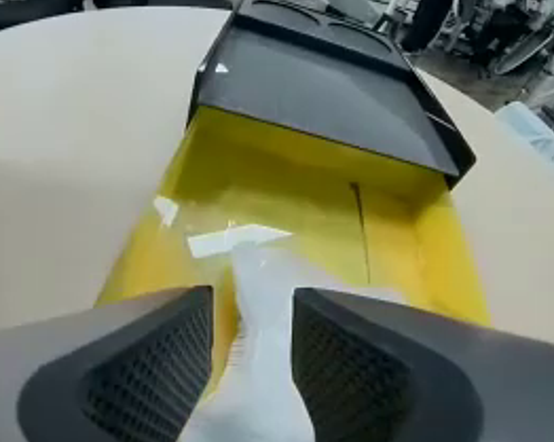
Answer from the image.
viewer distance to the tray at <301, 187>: 0.25 m.
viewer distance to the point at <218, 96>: 0.20 m.
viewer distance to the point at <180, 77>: 0.30 m.
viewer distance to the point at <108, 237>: 0.19 m.
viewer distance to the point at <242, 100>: 0.20 m.
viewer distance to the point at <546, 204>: 0.38 m.
